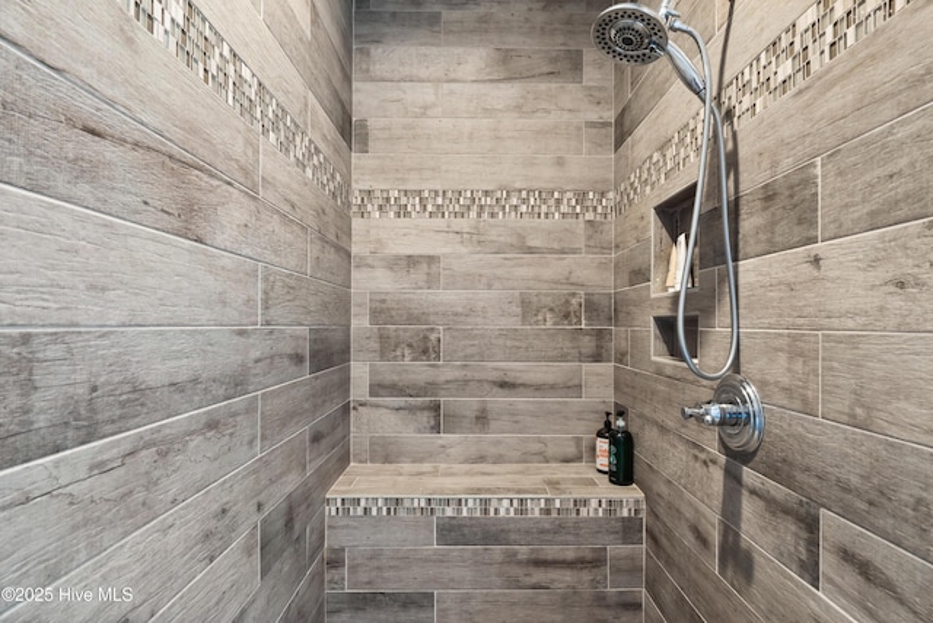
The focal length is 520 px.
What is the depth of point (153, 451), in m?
0.933
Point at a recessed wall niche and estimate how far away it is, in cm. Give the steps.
Position in the image: (671, 272)
Edges: (671, 359), (677, 193)
Apparent size = √((677 - 671)² + (359 - 193)²) = 166 px
Real size ≈ 53.0 cm
Depth = focal length × real size / apparent size = 520 × 53.0 / 166 = 166.0 cm
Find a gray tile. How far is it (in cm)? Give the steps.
Position in the image: (475, 568)
Edges: (347, 568), (604, 568)
Apparent size = 604 - 347 = 257 px
Real size ≈ 86.3 cm
Depth = focal length × real size / apparent size = 520 × 86.3 / 257 = 174.6 cm
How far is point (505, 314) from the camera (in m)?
2.006
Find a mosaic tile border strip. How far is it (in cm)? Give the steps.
Position in the image: (484, 505)
Edges: (327, 505), (642, 508)
Apparent size = √((642 - 327)² + (508 - 505)²) = 315 px
Real size ≈ 105.6 cm
Depth = focal length × real size / apparent size = 520 × 105.6 / 315 = 174.3 cm
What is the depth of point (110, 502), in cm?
85.3
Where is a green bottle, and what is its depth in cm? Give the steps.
Position in the image: (621, 453)
Edges: (620, 410), (621, 483)
Apparent size = √((621 - 620)² + (483 - 410)²) = 73 px
Real size ≈ 26.1 cm
Depth = focal length × real size / apparent size = 520 × 26.1 / 73 = 185.9 cm
